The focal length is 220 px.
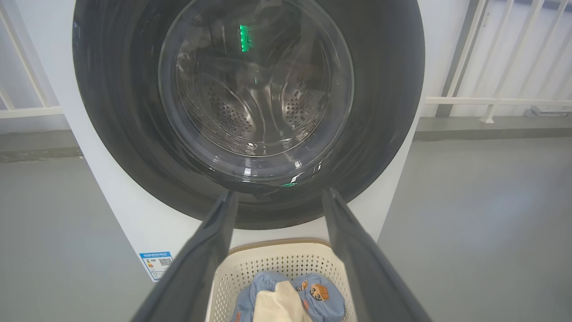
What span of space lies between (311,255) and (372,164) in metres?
0.274

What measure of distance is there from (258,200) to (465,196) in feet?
2.938

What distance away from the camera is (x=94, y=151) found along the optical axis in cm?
34.8

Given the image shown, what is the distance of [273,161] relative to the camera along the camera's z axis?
1.452 ft

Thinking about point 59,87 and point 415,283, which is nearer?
point 59,87

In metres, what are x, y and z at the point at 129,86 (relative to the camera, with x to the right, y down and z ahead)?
(-0.215, -0.095, 0.297)

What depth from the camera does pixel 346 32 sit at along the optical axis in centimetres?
29.7

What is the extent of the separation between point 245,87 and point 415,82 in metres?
0.266

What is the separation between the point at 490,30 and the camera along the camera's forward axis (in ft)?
3.823

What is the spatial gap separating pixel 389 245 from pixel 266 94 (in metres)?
0.582

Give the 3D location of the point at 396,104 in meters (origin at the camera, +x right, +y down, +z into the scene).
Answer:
(0.173, -0.077, 0.337)

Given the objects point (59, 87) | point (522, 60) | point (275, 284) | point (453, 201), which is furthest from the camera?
point (522, 60)

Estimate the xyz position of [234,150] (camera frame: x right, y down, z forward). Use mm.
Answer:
(-98, -8, 422)

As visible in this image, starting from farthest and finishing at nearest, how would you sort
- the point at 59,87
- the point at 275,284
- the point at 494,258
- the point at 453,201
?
1. the point at 453,201
2. the point at 494,258
3. the point at 275,284
4. the point at 59,87

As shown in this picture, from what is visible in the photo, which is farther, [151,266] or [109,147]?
[151,266]

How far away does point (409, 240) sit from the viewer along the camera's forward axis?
0.670 meters

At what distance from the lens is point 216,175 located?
39.4 centimetres

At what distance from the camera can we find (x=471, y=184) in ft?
3.047

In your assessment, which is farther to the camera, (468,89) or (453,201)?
(468,89)

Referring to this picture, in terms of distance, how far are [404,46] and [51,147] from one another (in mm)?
1334

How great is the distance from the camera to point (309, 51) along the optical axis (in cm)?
34.0

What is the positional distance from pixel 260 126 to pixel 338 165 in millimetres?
164

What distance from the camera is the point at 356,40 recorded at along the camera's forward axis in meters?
0.300
